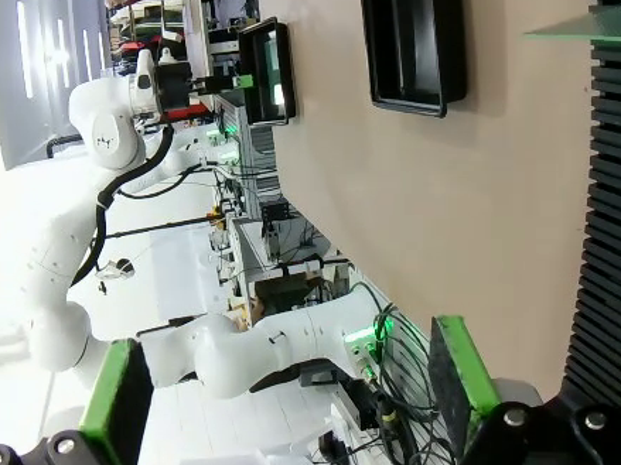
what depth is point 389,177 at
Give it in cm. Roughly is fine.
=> 56
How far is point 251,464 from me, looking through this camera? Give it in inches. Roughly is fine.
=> 51
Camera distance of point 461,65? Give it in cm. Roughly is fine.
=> 37
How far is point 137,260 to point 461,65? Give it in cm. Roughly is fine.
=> 282
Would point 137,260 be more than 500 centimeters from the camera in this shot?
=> No
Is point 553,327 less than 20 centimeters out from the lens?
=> No
